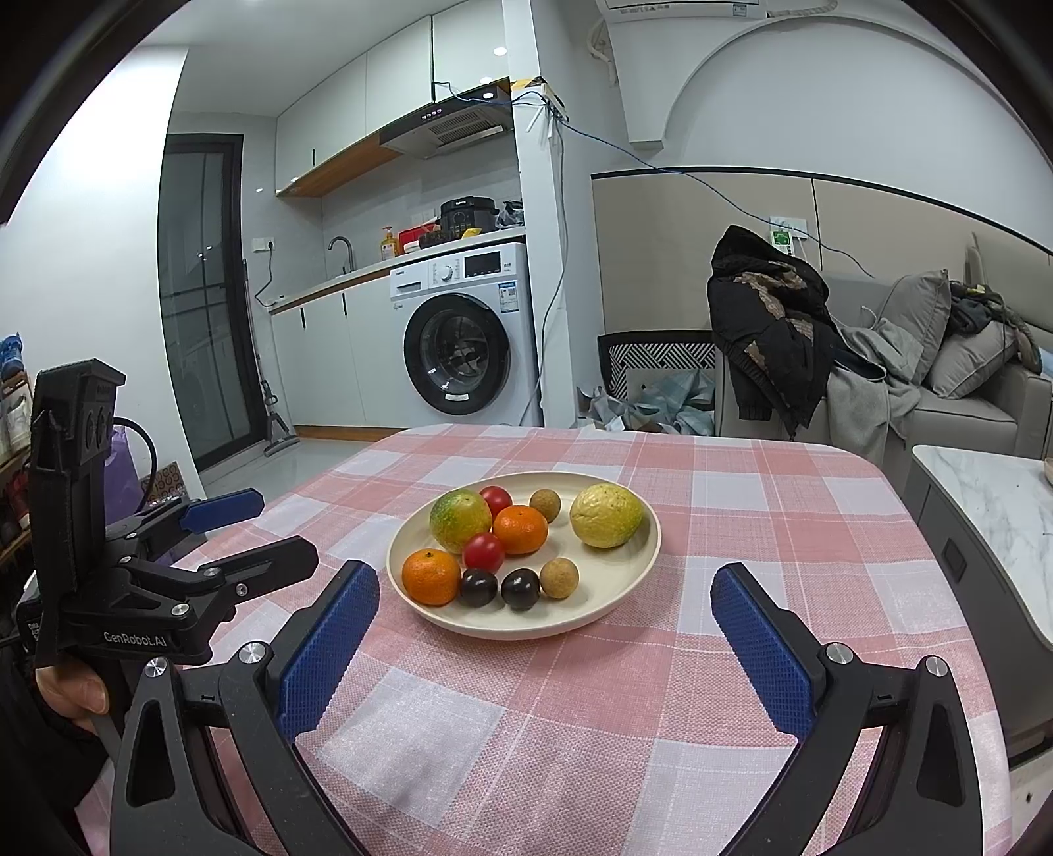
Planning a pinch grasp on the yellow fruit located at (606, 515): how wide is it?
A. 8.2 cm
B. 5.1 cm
B. 5.1 cm
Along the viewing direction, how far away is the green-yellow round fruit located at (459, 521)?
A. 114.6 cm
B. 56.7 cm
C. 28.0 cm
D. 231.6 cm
C. 28.0 cm
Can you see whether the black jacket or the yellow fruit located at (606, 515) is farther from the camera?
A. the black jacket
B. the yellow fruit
A. the black jacket
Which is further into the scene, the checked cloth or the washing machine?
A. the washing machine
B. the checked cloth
A. the washing machine
